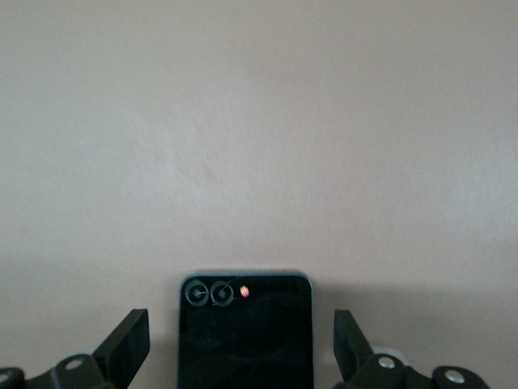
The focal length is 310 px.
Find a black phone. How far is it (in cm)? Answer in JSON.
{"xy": [245, 338], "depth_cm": 16.7}
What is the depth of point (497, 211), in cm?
18.2
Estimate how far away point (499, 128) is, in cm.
18.7
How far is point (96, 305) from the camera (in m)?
0.177
